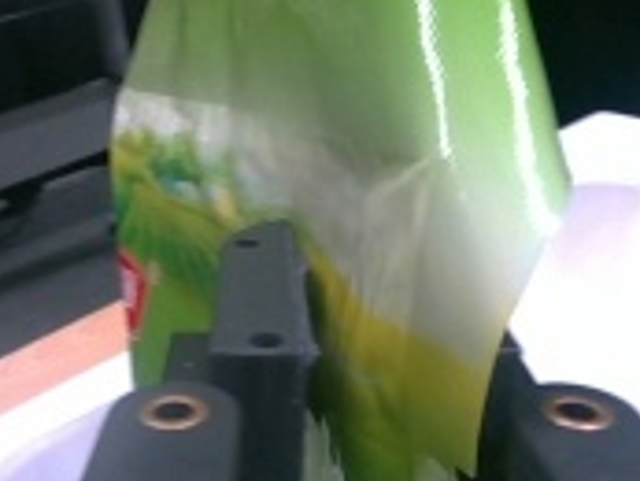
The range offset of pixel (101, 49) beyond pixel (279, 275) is 174 centimeters.
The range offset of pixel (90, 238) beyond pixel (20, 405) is 162 centimeters.
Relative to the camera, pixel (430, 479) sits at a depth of 9 centimeters.
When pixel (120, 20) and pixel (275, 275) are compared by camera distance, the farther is pixel (120, 20).
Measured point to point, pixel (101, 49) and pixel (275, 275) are 186 centimeters apart.
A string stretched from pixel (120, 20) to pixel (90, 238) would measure 54 centimeters.
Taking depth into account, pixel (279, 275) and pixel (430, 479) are 3 centimeters apart.
